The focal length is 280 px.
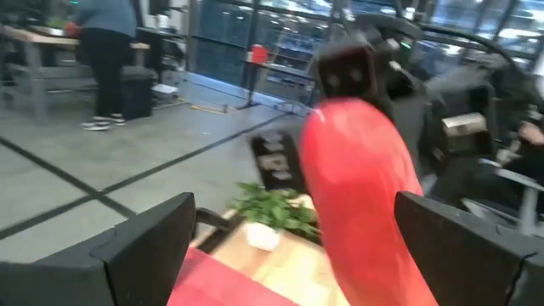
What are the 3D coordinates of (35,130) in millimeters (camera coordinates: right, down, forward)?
(-2339, -250, 2670)

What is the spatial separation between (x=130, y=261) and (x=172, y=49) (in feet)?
16.615

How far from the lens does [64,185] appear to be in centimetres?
200.3

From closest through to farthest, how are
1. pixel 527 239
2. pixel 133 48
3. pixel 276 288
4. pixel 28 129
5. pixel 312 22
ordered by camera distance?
pixel 527 239 → pixel 276 288 → pixel 28 129 → pixel 133 48 → pixel 312 22

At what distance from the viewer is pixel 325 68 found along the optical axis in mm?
172

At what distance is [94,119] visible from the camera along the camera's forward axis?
2.980m

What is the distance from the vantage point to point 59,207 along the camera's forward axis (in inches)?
70.36

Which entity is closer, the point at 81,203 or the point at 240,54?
the point at 81,203

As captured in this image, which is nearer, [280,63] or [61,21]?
[61,21]

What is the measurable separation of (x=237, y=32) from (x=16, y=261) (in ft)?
14.450

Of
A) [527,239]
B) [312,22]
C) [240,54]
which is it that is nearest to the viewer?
[527,239]

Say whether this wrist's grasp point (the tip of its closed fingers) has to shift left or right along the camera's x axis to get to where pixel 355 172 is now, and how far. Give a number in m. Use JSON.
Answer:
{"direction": "right", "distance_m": 0.026}

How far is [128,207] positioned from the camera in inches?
75.58

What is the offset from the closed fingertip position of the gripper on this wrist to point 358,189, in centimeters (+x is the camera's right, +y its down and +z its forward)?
(2.7, -0.5, 1.0)

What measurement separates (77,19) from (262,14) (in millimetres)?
2801

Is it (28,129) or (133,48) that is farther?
(133,48)

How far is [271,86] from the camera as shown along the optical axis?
4.786m

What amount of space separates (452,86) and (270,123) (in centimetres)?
401.1

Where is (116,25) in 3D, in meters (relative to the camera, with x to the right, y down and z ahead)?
(-1.520, -1.268, 2.640)

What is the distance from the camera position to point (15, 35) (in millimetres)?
2495

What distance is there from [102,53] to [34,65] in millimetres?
607

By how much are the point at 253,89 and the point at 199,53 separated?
1339 mm

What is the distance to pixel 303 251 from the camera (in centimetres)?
58.3

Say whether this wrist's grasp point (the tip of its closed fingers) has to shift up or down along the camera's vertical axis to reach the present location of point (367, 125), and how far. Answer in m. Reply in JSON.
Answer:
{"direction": "up", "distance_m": 0.033}

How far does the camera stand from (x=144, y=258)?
0.235 ft

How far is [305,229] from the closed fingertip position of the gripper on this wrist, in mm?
433

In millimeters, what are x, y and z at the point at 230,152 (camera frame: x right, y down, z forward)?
(-474, -37, 3049)
